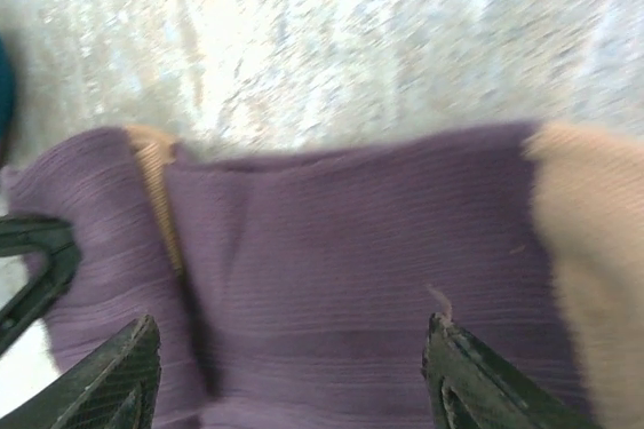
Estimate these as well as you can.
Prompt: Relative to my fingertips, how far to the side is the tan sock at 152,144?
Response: 1.8 in left.

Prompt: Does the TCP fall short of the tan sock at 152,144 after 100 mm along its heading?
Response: No.

